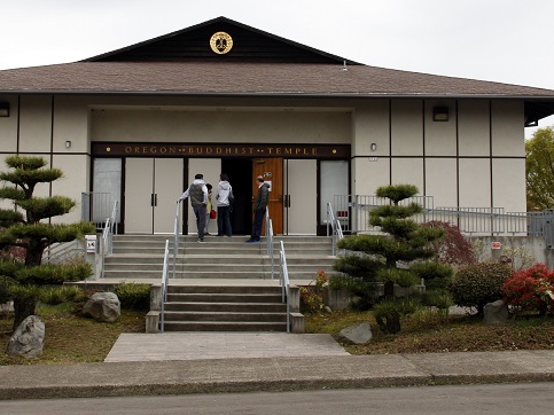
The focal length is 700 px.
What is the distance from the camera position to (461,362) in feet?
31.6

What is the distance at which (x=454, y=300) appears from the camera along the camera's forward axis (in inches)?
494

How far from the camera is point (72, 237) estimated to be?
435 inches

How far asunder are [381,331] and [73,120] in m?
11.6

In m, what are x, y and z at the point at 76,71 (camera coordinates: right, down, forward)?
(-6.46, -4.38, 22.21)

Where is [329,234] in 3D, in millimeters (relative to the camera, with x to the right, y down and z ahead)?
(1514, 778, 20380)

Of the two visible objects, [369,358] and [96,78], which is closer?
[369,358]

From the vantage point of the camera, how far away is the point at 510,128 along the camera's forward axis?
2041 centimetres

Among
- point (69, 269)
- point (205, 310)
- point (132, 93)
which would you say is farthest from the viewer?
point (132, 93)

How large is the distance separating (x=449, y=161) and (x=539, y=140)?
1754 centimetres

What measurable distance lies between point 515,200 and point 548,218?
200 centimetres

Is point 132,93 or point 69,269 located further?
point 132,93

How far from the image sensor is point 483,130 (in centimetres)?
2039

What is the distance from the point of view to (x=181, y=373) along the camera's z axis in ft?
29.6

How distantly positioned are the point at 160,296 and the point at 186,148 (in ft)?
27.2

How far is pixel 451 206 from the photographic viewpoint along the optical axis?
20.2 meters

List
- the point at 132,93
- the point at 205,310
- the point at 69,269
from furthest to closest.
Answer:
the point at 132,93 > the point at 205,310 > the point at 69,269

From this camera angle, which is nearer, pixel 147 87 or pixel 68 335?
pixel 68 335

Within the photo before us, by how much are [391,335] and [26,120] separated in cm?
1263

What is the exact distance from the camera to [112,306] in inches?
510

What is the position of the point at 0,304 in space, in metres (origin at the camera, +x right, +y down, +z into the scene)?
(-4.86, 1.71, 12.05)

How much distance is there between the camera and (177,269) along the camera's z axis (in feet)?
52.7

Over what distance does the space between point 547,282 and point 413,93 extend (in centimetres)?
875
